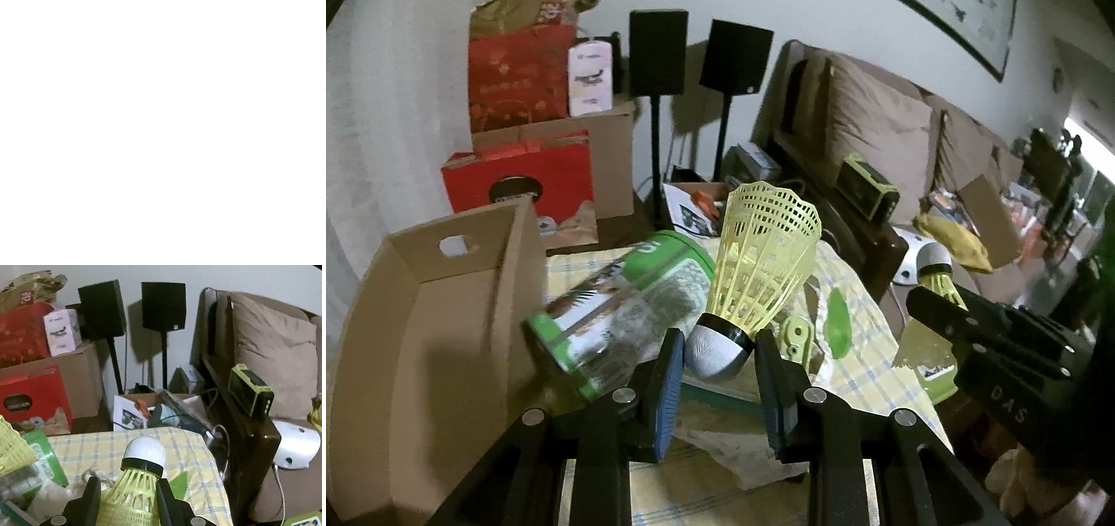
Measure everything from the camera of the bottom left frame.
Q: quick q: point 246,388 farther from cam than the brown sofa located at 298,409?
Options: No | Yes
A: No
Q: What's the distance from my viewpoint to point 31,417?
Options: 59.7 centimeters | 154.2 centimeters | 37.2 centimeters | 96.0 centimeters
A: 59.7 centimeters
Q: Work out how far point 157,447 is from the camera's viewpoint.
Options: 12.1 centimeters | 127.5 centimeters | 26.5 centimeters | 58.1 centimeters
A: 12.1 centimeters
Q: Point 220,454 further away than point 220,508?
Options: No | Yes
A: Yes
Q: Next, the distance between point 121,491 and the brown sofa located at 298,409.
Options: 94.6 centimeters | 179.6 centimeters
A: 94.6 centimeters
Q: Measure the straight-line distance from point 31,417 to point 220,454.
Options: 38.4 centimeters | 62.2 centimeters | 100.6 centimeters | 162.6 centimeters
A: 62.2 centimeters
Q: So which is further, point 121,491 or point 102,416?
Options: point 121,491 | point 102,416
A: point 102,416
